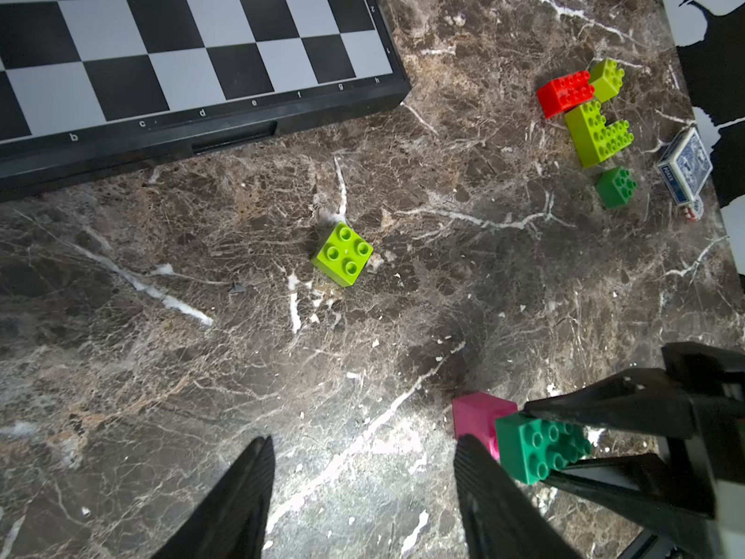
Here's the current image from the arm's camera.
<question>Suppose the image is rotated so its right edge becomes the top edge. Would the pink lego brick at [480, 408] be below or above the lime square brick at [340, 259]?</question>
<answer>above</answer>
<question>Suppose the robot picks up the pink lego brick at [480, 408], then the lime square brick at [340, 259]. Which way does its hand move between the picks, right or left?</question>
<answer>left</answer>
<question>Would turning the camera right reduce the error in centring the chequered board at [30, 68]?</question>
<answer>no</answer>
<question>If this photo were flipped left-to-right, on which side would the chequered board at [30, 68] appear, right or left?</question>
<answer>right</answer>
